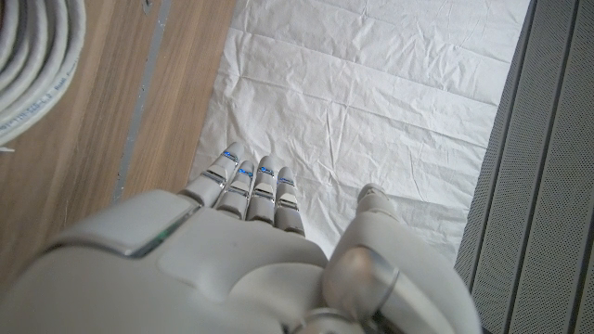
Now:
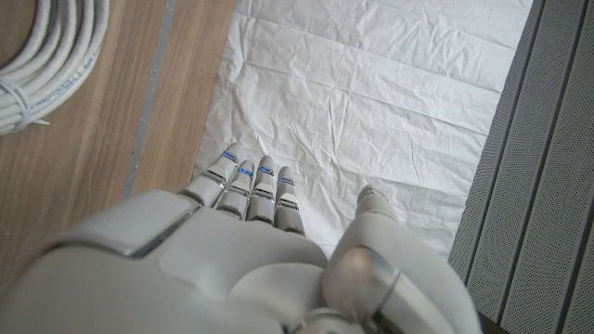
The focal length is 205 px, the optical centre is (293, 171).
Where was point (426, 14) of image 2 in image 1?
[421, 29]
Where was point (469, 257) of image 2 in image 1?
[471, 270]
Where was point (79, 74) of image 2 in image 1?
[49, 96]
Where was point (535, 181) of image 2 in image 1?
[534, 192]
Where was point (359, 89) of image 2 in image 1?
[357, 103]
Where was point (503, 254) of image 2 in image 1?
[506, 267]
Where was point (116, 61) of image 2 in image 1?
[99, 79]
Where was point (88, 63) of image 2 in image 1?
[60, 84]
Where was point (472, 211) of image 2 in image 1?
[474, 224]
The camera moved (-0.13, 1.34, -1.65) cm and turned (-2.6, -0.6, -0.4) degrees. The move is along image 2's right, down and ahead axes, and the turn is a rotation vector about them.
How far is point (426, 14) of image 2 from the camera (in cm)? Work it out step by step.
Match in image 1: (421, 29)
Lens distortion: small, but non-square pixels can throw off triangulation
Depth by eye ≈ 58.4 cm
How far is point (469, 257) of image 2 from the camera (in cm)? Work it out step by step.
Match in image 1: (471, 270)
Lens distortion: small, but non-square pixels can throw off triangulation
Depth by eye ≈ 129.0 cm
